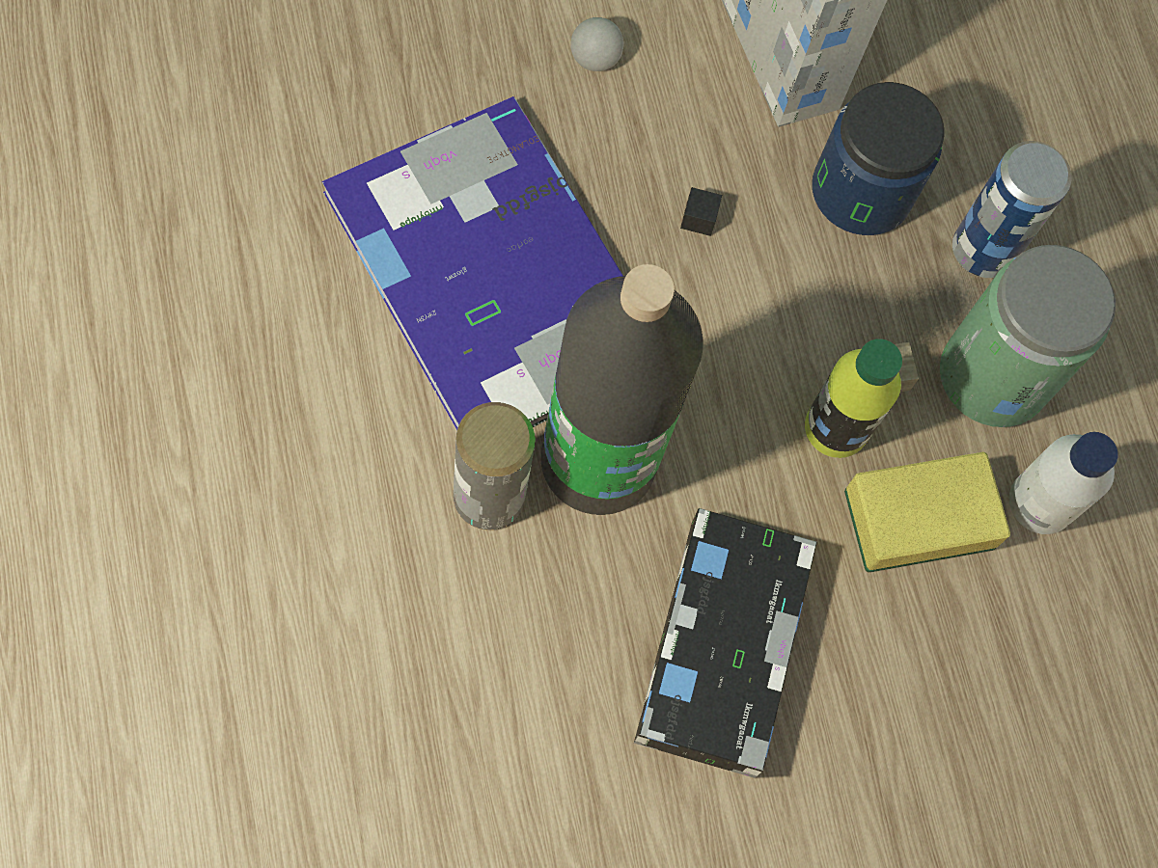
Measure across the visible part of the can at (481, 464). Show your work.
Physical span ≈ 5.0 cm
Opposite edges: (455, 461), (528, 470)
Span in the image = √((528 - 455)² + (470 - 461)²) = 74 px
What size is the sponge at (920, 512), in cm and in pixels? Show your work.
Physical span ≈ 10.9 cm
Opposite edges: (853, 524), (999, 498)
Span in the image = √((999 - 853)² + (524 - 498)²) = 148 px
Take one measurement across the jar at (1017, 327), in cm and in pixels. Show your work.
Physical span ≈ 8.5 cm
Opposite edges: (982, 294), (1070, 376)
Span in the image = √((1070 - 982)² + (376 - 294)²) = 120 px
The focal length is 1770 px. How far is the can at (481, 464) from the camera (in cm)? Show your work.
Depth = focal length · physical span / span in the image = 1770 · 5.0 / 74 = 119.6 cm
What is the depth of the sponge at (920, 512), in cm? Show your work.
Depth = focal length · physical span / span in the image = 1770 · 10.9 / 148 = 130.4 cm
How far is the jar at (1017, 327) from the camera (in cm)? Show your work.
Depth = focal length · physical span / span in the image = 1770 · 8.5 / 120 = 125.4 cm
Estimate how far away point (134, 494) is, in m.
1.29
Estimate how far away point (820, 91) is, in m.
1.40
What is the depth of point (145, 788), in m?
1.22
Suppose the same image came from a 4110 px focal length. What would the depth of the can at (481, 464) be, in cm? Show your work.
Depth = focal length · physical span / span in the image = 4110 · 5.0 / 74 = 277.7 cm
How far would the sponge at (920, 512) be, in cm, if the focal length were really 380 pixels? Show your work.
Depth = focal length · physical span / span in the image = 380 · 10.9 / 148 = 28.0 cm
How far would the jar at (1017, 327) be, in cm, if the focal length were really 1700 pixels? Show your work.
Depth = focal length · physical span / span in the image = 1700 · 8.5 / 120 = 120.4 cm
